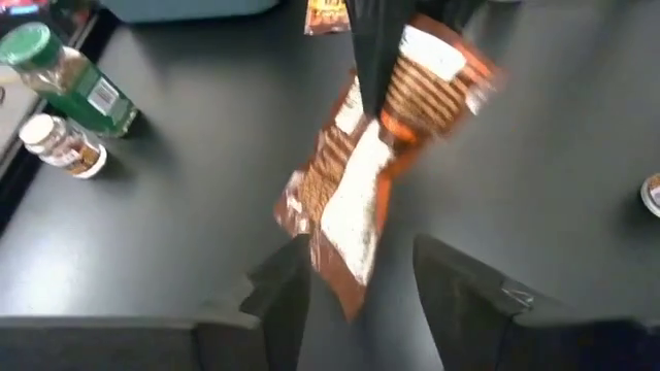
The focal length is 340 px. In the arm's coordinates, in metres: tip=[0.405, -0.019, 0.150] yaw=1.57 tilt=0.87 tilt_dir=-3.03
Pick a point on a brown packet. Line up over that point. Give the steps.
Brown packet: at (326, 20)
Going straight down, the gripper lands at: (376, 316)
Offset right in the picture ≈ -0.036 m
Offset up in the picture ≈ 0.321 m
Picture right, in the arm's axes = (cos(yaw), sin(yaw)) = (cos(1.57), sin(1.57)) = (0.001, 1.000)
Picture up, in the arm's axes = (-sin(yaw), cos(yaw)) = (-1.000, 0.001)
Move = offset right × picture right + offset up × picture up = -0.036 × (0.001, 1.000) + 0.321 × (-1.000, 0.001) = (-0.321, -0.036) m
Goal = tip + move = (0.405, -0.019) + (-0.321, -0.036) = (0.084, -0.055) m
Length of the move = √((-0.321)² + (-0.036)²) = 0.323 m
Already lined up (within 0.02 m)? 0.323 ≥ 0.02, so no
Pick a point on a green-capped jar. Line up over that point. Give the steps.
Green-capped jar: at (56, 70)
Going straight down, the gripper lands at: (376, 316)
Offset right in the picture ≈ -0.261 m
Offset up in the picture ≈ 0.194 m
Picture right, in the arm's axes = (cos(yaw), sin(yaw)) = (cos(1.57), sin(1.57)) = (0.001, 1.000)
Picture up, in the arm's axes = (-sin(yaw), cos(yaw)) = (-1.000, 0.001)
Move = offset right × picture right + offset up × picture up = -0.261 × (0.001, 1.000) + 0.194 × (-1.000, 0.001) = (-0.194, -0.261) m
Goal = tip + move = (0.405, -0.019) + (-0.194, -0.261) = (0.211, -0.280) m
Length of the move = √((-0.194)² + (-0.261)²) = 0.325 m
Already lined up (within 0.02 m)? 0.325 ≥ 0.02, so no
